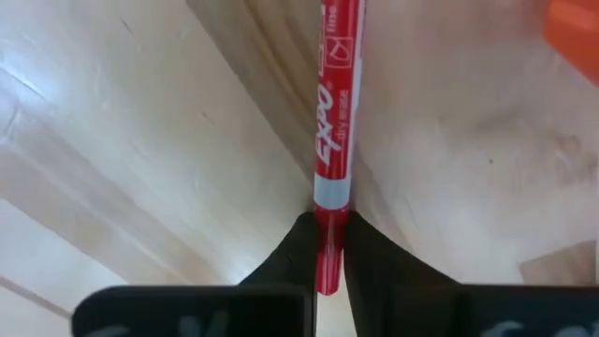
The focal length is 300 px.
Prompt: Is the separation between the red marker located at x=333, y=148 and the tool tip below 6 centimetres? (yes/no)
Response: yes

